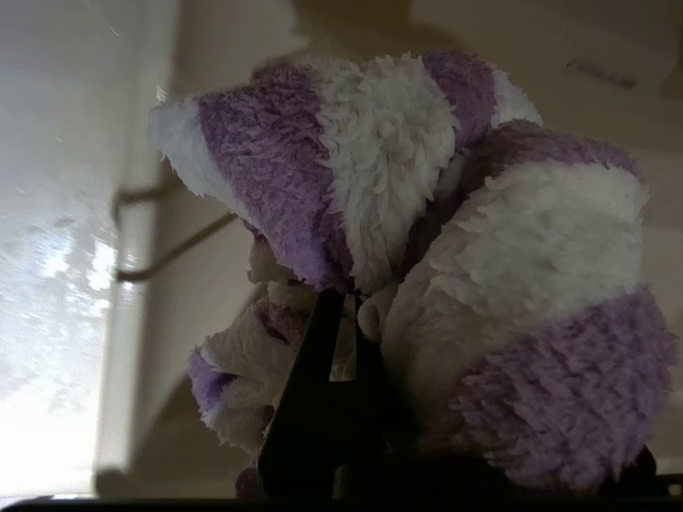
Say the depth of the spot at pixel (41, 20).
I'd estimate 9.1 inches.
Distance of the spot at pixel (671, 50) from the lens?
13.2 inches or so.
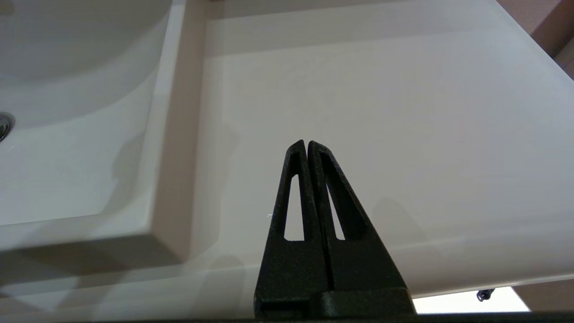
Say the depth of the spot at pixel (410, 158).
I'd estimate 9.7 inches.
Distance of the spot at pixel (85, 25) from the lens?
14.6 inches or so.
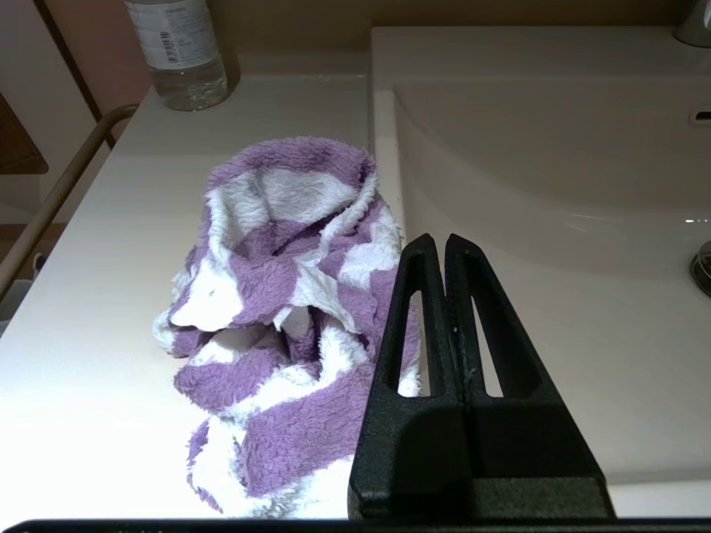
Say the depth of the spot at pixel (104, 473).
I'd estimate 9.4 inches.
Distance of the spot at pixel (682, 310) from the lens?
13.1 inches or so.
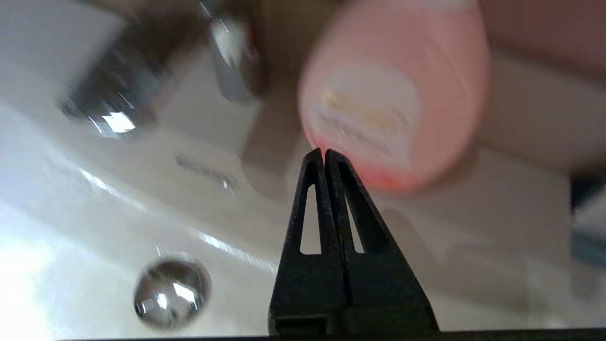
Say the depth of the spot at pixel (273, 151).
I'd estimate 11.7 inches.
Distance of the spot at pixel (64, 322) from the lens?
11.0 inches or so.
